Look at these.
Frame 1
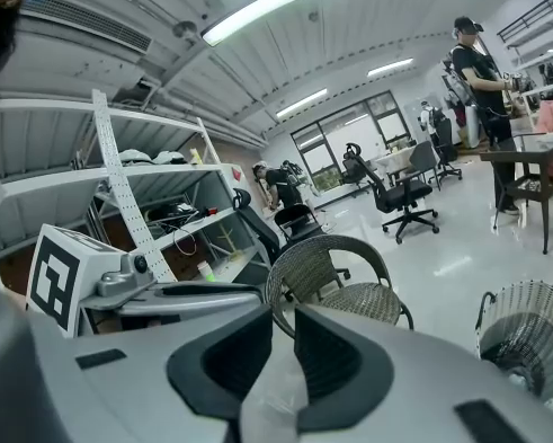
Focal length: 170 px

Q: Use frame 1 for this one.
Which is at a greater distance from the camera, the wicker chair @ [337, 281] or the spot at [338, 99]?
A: spot at [338, 99]
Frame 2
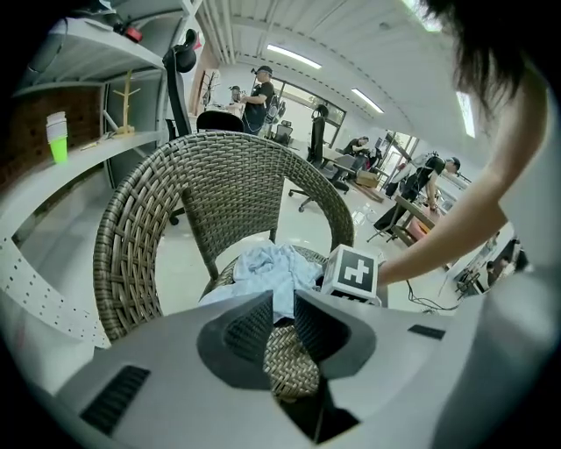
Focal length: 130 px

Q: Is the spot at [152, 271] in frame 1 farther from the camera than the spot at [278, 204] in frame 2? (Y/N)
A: Y
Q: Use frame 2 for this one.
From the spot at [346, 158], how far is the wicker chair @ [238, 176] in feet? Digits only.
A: 7.8
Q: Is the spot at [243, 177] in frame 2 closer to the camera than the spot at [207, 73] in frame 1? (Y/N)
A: Y
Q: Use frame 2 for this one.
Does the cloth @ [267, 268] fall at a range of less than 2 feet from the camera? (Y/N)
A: Y
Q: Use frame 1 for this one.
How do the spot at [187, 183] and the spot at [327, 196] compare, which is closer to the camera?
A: spot at [187, 183]
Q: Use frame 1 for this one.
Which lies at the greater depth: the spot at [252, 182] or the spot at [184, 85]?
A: spot at [252, 182]
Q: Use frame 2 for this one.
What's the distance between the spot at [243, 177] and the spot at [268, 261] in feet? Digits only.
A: 0.7
